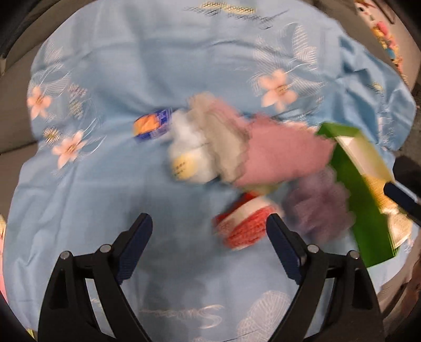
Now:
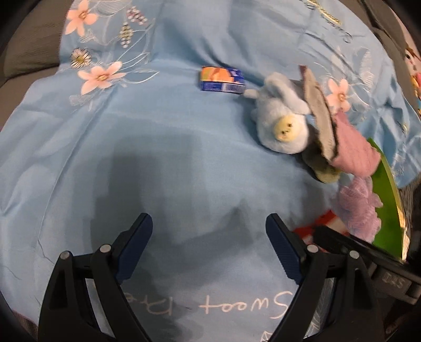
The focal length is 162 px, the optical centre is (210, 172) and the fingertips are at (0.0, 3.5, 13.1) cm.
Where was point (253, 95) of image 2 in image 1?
[168, 137]
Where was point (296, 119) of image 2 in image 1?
[190, 155]
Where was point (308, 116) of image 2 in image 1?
[207, 144]
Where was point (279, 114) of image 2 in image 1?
[177, 154]
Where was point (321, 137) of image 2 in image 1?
[222, 161]
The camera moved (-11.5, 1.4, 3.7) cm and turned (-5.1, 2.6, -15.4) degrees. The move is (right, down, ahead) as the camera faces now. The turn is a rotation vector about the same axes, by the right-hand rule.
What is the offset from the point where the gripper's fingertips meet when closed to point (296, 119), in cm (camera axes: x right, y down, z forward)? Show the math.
In image 1: (190, 155)
Lens distortion: too large to triangulate
Depth by eye ≈ 14.8 cm
Right of the camera ≈ 9.2 cm
Down from the camera ≈ -5.6 cm
Offset = (right, down, depth) − fingertips = (9.2, -5.6, 14.8) − (0.0, 3.5, 13.1) = (9.2, -9.1, 1.7) cm
Between the fingers? no
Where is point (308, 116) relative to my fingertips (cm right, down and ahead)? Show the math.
In image 1: (207, 144)
Lens distortion: too large to triangulate
Depth by eye ≈ 15.2 cm
Right of the camera ≈ 11.2 cm
Down from the camera ≈ -6.4 cm
Offset = (right, down, depth) − fingertips = (11.2, -6.4, 15.2) − (0.0, 3.5, 13.1) = (11.2, -9.9, 2.1) cm
Between the fingers? no
